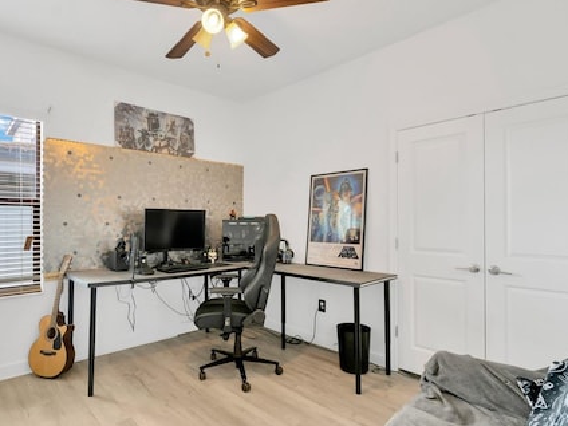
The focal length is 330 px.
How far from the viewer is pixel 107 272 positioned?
8.74ft

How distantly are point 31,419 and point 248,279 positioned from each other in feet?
5.68

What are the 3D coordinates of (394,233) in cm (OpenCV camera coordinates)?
(90, 18, 302)

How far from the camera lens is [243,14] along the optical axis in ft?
8.00

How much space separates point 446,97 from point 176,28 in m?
2.15

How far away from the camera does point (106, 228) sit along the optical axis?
9.49 ft

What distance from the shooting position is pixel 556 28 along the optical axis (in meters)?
2.41

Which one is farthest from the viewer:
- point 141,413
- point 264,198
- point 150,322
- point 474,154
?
point 264,198

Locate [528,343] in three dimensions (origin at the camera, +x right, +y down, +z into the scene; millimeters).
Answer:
(1565, 865, 2444)

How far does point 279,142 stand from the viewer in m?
3.89

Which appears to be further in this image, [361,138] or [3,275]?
[361,138]

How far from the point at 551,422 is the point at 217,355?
2576 mm

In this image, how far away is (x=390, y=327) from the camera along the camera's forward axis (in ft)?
9.82

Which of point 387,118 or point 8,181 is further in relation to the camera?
point 387,118

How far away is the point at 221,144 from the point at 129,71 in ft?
4.25

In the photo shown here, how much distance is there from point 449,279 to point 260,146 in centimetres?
242

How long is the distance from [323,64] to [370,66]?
44cm

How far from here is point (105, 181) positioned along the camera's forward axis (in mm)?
2886

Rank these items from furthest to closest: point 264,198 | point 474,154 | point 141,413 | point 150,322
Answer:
point 264,198
point 150,322
point 474,154
point 141,413

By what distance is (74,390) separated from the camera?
7.24 feet

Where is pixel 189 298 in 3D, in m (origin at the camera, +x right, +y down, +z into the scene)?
(-1.09, 0.96, 3.59)

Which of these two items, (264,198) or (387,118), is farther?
(264,198)

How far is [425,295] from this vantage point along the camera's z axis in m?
2.86
